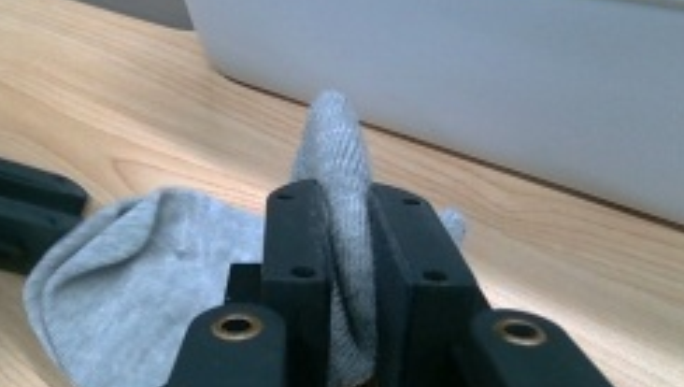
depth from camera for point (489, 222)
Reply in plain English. Depth: 20.6 centimeters.
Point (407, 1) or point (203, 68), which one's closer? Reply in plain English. Point (407, 1), by the look of it.
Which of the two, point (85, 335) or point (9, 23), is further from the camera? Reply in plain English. The more distant is point (9, 23).
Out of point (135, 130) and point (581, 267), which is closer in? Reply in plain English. That would be point (581, 267).
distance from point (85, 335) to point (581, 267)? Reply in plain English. About 15.0 centimeters apart.
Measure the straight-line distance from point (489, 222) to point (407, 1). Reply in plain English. About 7.6 centimeters.
